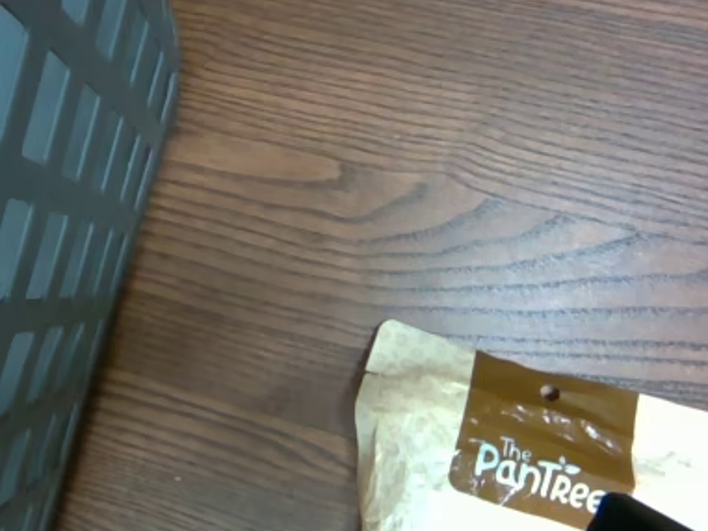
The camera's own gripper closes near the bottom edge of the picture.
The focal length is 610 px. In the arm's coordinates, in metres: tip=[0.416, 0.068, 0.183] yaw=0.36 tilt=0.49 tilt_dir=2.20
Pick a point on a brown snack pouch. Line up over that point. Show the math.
Brown snack pouch: at (500, 442)
Where the gripper would land: (320, 393)
Gap right in the picture ≈ 0.074 m
Gap up in the picture ≈ -0.015 m
Picture right, in the arm's axes = (cos(yaw), sin(yaw)) = (cos(0.36), sin(0.36)) = (0.936, 0.352)
Picture up, in the arm's axes = (-sin(yaw), cos(yaw)) = (-0.352, 0.936)
Move = gap right * picture right + gap up * picture up = 0.074 * (0.936, 0.352) + (-0.015) * (-0.352, 0.936) = (0.075, 0.012) m
Target = tip + move = (0.416, 0.068) + (0.075, 0.012) = (0.491, 0.080) m
Distance to move = sqrt(0.075^2 + 0.012^2) = 0.076 m
Already lined up (within 0.02 m)? 0.076 >= 0.02, so no
